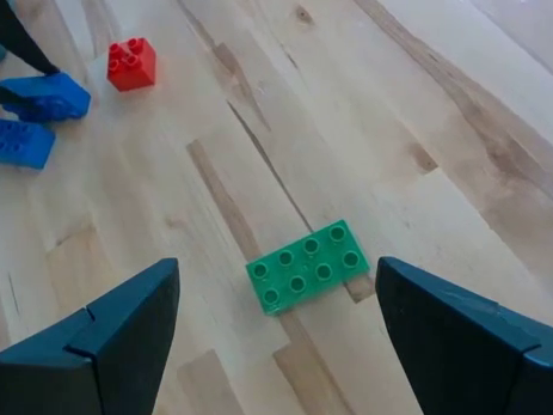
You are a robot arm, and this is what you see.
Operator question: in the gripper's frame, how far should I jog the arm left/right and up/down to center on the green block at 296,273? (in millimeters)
14 millimeters right and 52 millimeters down
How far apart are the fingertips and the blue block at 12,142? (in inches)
About 11.3 inches
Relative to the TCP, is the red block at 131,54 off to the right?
No
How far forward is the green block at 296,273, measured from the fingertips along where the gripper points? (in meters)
About 0.096 meters
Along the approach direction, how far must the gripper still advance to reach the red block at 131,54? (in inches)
About 8.9 inches
